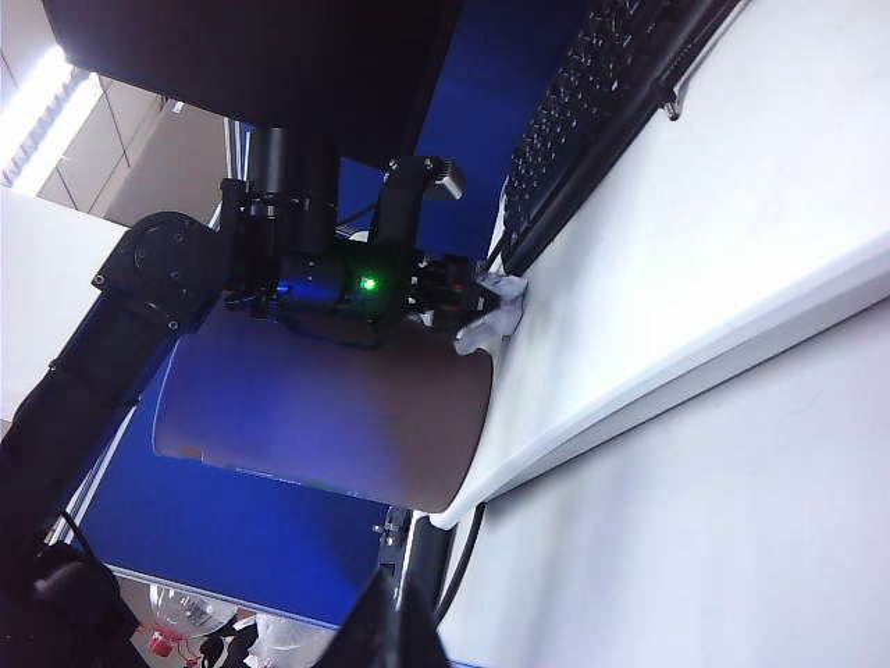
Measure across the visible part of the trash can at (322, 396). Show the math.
Actual span ~ 25.2 cm
Edge pixels: (172, 364), (480, 431)
Span in the image = sqrt((480 - 172)**2 + (431 - 364)**2) = 315 px
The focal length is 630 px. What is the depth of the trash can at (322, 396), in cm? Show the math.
Depth = focal length * actual span / span in the image = 630 * 25.2 / 315 = 50.4 cm
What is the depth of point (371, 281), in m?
0.44
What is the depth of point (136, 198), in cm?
212.5
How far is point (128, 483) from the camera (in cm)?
83.2
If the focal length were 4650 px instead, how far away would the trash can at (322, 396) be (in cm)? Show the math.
Depth = focal length * actual span / span in the image = 4650 * 25.2 / 315 = 372.0 cm
